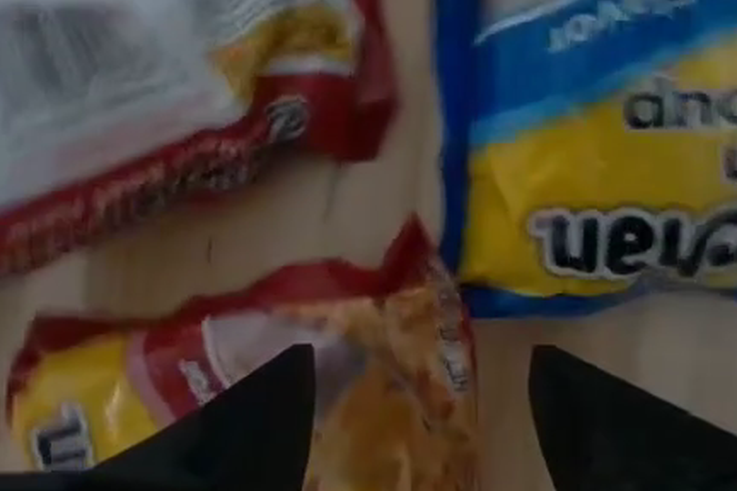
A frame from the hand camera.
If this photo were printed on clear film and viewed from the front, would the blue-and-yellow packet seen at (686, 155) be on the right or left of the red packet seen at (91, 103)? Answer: right
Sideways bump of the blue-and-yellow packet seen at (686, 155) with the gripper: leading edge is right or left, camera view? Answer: right
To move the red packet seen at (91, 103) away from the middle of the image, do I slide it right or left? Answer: left
